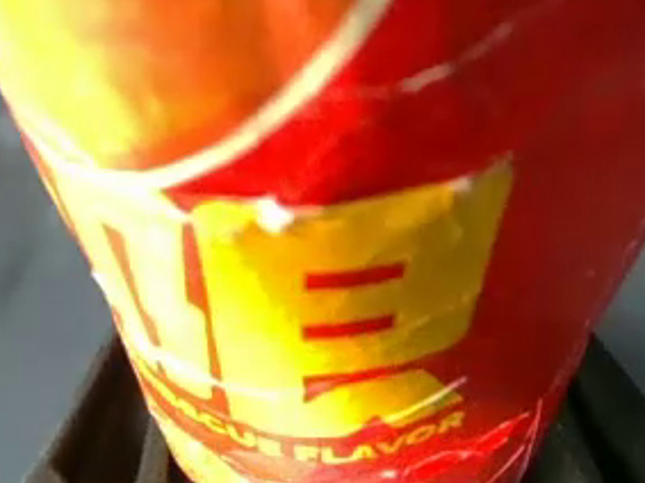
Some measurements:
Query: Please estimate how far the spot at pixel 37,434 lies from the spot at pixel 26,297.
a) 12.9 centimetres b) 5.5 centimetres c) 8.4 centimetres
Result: b)
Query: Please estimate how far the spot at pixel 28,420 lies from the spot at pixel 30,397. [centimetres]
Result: 0.8 centimetres
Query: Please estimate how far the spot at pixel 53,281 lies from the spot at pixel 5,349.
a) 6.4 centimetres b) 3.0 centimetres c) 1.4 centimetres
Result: b)
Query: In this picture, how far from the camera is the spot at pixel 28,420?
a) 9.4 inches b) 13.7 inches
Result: a)
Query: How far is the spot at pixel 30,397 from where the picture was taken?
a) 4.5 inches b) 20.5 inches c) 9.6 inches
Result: c)
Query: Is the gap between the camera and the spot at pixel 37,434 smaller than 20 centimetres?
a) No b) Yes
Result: a)
